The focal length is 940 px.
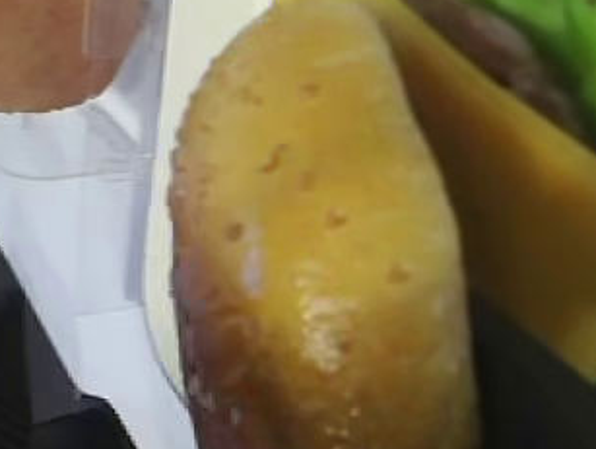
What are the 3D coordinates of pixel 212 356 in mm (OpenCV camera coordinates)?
(-10, 16, 115)

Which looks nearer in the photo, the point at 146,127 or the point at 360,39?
the point at 360,39

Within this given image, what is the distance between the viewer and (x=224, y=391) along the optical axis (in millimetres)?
114

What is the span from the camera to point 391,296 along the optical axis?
103mm

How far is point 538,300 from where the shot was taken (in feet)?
0.455

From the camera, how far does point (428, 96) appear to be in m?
0.151

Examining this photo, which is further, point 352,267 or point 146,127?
point 146,127

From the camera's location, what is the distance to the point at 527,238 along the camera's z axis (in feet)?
0.453

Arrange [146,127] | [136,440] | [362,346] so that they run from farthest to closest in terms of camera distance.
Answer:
[136,440]
[146,127]
[362,346]

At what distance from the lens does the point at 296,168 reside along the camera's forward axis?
11.0 cm

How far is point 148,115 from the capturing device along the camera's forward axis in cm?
37.7

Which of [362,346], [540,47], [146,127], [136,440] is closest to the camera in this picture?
[362,346]

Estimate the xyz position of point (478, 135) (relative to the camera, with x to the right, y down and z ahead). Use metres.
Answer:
(0.027, -0.013, 0.143)

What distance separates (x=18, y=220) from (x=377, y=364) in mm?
511

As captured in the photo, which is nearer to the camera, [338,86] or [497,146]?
[338,86]

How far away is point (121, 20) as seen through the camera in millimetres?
346

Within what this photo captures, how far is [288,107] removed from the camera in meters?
0.114

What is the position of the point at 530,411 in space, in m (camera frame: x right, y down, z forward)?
(0.022, 0.017, 0.093)

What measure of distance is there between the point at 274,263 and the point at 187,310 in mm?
18

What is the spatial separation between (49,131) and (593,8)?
0.266m

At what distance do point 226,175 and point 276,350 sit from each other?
0.022 meters

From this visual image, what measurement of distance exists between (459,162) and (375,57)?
0.106 ft

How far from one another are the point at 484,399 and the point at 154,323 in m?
0.235
